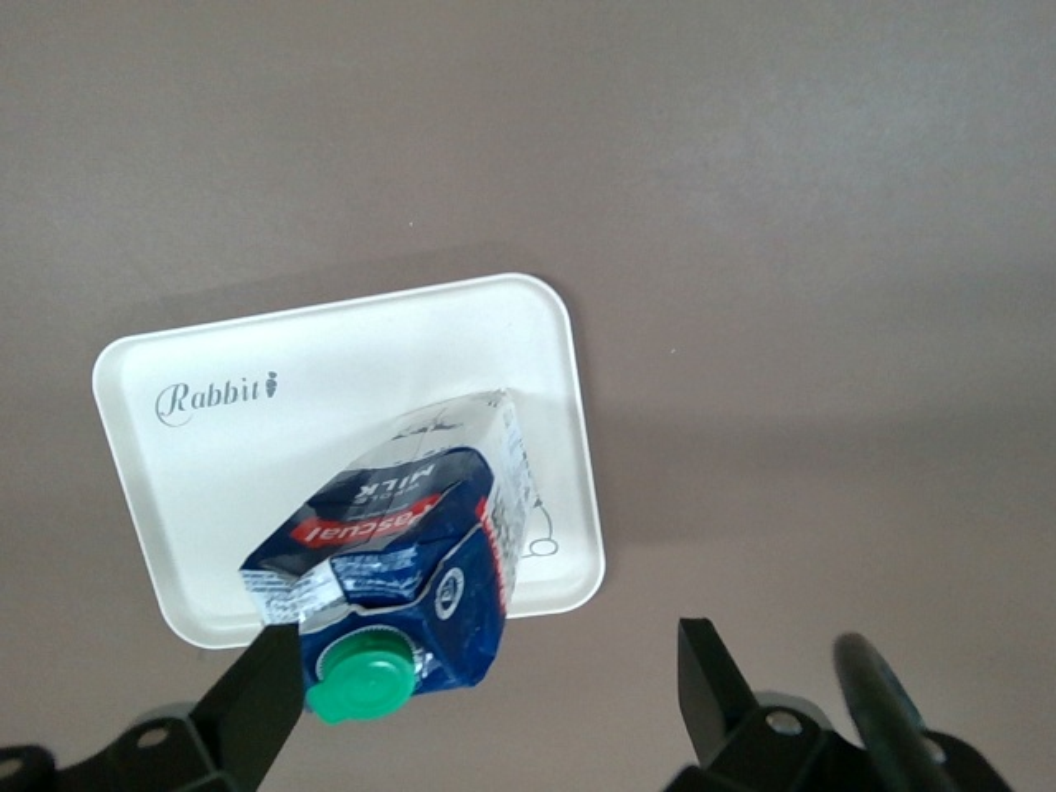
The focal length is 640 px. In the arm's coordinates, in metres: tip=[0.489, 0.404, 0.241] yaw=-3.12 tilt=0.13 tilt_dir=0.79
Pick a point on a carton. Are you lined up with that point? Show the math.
Carton: at (414, 543)
Where the gripper would land: (546, 418)
Error right in the image ~ -0.029 m
Error up in the image ~ 0.006 m (measured parallel to the ground, though from here the point appears below the landing spot)
Image right, in the arm's axes = (cos(yaw), sin(yaw)) = (cos(-3.12), sin(-3.12)) = (-1.000, -0.022)
Image up, in the arm's axes = (-sin(yaw), cos(yaw)) = (0.022, -1.000)
Move = error right * image right + error up * image up = -0.029 * (-1.000, -0.022) + 0.006 * (0.022, -1.000) = (0.029, -0.005) m
Goal = tip + move = (0.489, 0.404) + (0.029, -0.005) = (0.518, 0.399) m
Length of the move = sqrt(0.029**2 + (-0.005)**2) = 0.029 m
Lined up (within 0.02 m)? 0.029 >= 0.02, so no
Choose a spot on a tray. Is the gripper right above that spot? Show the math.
Tray: at (330, 431)
Where the gripper would land: (546, 418)
Error right in the image ~ -0.134 m
Error up in the image ~ -0.009 m
Image right, in the arm's axes = (cos(yaw), sin(yaw)) = (cos(-3.12), sin(-3.12)) = (-1.000, -0.022)
Image up, in the arm's axes = (-sin(yaw), cos(yaw)) = (0.022, -1.000)
Move = error right * image right + error up * image up = -0.134 * (-1.000, -0.022) + (-0.009) * (0.022, -1.000) = (0.134, 0.012) m
Goal = tip + move = (0.489, 0.404) + (0.134, 0.012) = (0.623, 0.416) m
Length of the move = sqrt(0.134**2 + 0.012**2) = 0.135 m
Lined up (within 0.02 m)? 0.135 >= 0.02, so no
